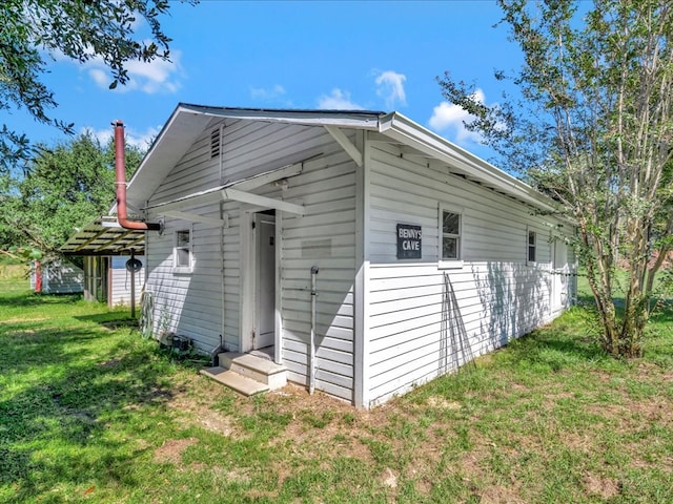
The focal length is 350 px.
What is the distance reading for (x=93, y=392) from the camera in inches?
181

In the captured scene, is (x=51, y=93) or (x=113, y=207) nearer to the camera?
(x=51, y=93)

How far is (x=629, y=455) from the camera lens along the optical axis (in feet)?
9.96

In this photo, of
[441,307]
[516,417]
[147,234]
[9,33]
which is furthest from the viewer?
[147,234]

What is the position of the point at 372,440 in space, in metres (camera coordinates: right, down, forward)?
(0.34, 1.78, 3.34)

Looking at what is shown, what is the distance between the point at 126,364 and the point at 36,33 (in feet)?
16.0

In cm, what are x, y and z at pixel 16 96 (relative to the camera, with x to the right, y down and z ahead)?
(-251, -122, 278)

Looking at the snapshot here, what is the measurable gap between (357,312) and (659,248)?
513 cm

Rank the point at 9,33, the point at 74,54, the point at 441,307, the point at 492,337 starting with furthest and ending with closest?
the point at 492,337 → the point at 441,307 → the point at 74,54 → the point at 9,33

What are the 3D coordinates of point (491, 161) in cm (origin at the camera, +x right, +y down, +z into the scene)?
(318, -187, 726)

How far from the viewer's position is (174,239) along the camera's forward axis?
7305 mm

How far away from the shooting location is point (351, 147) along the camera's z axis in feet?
12.3

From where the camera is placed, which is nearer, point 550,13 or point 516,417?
point 516,417

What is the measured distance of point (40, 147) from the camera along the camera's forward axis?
243 cm

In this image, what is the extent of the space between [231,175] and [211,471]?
4.43 meters

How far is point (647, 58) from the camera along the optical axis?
5.23 meters

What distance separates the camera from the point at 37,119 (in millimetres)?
2811

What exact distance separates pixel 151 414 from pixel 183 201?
2.50 metres

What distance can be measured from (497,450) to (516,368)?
2626mm

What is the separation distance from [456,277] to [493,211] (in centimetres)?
192

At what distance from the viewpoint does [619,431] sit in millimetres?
3443

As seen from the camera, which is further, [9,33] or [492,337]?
[492,337]

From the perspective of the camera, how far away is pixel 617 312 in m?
9.49
